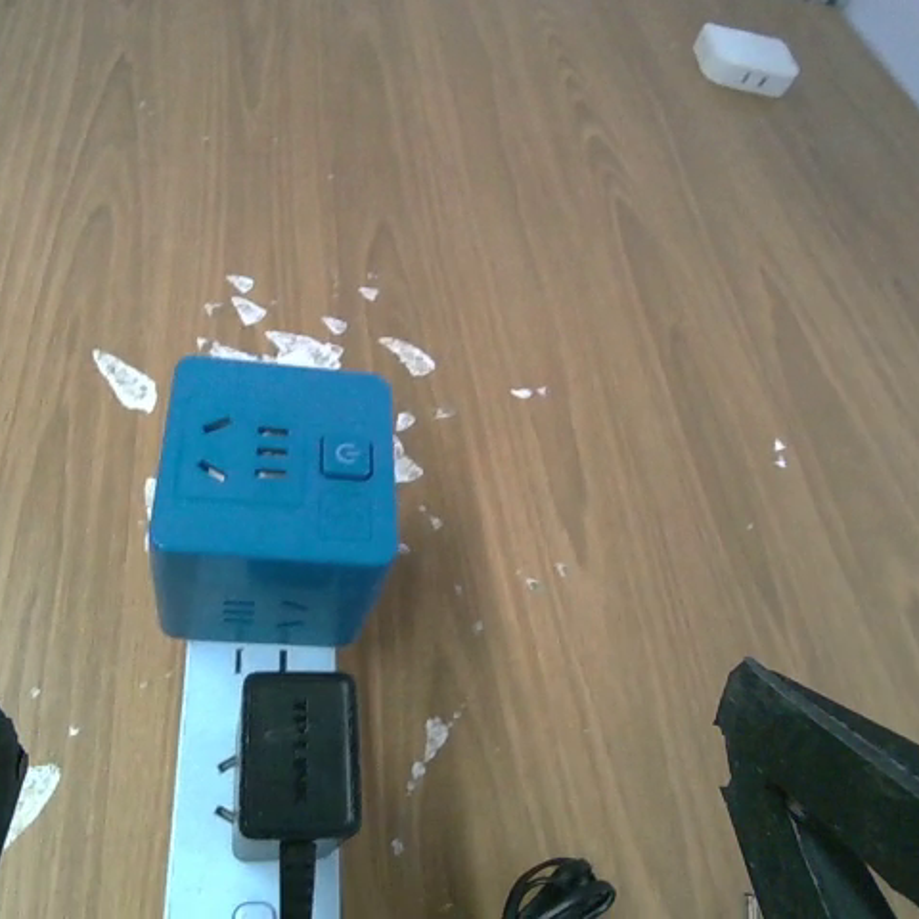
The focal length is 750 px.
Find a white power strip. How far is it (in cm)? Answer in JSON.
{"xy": [201, 843], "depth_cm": 19.0}
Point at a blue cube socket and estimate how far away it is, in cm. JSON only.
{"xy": [272, 494], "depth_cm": 18.2}
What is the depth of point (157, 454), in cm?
28.0
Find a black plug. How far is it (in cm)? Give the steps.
Location: (299, 755)
Opposite edges: (238, 795), (358, 795)
Span in pixels = 358 - 238 = 120 px
True span ≈ 2.5 cm
Depth = focal length * true span / span in pixels = 750 * 2.5 / 120 = 15.6 cm
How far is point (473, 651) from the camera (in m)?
0.261
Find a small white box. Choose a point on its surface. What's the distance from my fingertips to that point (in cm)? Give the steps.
Where the fingertips would meet: at (368, 720), depth ≈ 9.6 cm
Small white box: at (745, 58), depth ≈ 51.1 cm
Ahead = object depth - fingertip depth = 51.1 - 9.6 = 41.5 cm
Right of the fingertips ≈ 26.2 cm
Down from the fingertips ≈ -31.2 cm
Distance = sqrt(ahead^2 + right^2 + down^2) = sqrt(41.5^2 + 26.2^2 + (-31.2)^2) = 58.2 cm
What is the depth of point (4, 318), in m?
0.301
